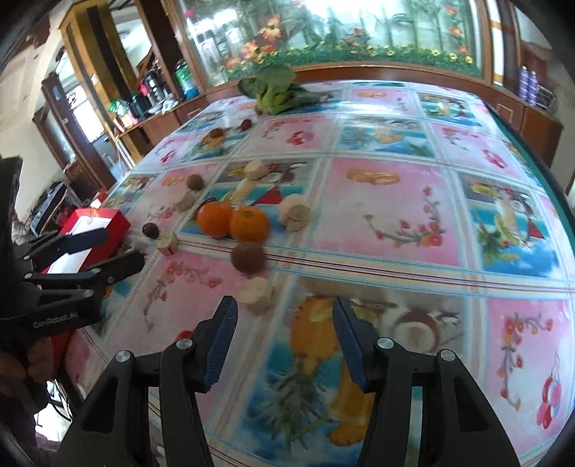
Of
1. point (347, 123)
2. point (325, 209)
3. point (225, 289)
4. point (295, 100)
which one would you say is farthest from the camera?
point (295, 100)

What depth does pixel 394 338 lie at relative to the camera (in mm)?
112

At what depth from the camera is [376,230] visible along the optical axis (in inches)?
6.47

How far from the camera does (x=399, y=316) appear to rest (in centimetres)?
12.0

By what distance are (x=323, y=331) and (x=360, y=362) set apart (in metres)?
0.059

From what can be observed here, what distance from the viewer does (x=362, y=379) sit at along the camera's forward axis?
0.211ft

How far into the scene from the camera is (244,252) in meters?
0.157

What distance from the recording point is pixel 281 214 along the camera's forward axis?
0.175 m

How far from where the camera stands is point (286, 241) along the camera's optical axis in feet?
0.588

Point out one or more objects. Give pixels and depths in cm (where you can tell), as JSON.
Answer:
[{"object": "pale chunk", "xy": [256, 295], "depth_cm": 13.9}, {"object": "tray", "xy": [91, 225]}]

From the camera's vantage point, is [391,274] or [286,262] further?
[286,262]

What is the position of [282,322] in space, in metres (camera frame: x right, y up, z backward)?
(-0.002, -0.052, -0.137)

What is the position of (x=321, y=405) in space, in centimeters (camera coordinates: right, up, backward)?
(2.0, -9.0, -9.8)

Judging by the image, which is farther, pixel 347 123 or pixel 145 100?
pixel 145 100

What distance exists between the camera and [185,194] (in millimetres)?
238

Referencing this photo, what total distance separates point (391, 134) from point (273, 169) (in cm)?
17.1

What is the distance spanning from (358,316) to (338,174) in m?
0.148

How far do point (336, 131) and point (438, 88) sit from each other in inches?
13.37
